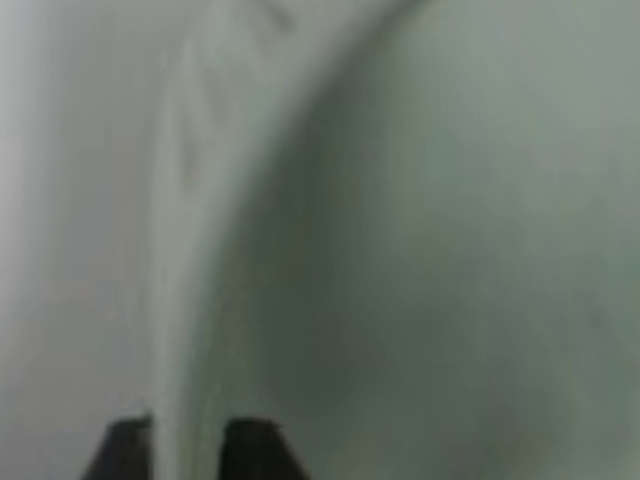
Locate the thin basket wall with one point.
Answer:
(201, 158)

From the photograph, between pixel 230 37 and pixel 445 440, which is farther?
pixel 445 440

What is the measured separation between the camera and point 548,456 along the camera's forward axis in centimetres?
18.1

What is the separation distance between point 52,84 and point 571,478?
0.103 m

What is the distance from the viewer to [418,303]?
166mm

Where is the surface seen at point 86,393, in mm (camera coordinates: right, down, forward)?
(-35, 23, 164)

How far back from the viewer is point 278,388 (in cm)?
16.5

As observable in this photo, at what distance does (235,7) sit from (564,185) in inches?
2.12

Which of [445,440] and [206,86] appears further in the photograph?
[445,440]

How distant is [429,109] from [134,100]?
4.1cm

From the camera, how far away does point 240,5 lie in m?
0.148

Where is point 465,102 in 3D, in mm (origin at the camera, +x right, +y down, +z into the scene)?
(20, -19, 156)

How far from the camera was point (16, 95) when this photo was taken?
0.146 meters

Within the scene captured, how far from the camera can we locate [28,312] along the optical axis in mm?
158

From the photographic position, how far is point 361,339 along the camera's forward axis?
16.6 centimetres

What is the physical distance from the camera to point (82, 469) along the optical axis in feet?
0.551

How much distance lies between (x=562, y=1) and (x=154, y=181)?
2.37 inches
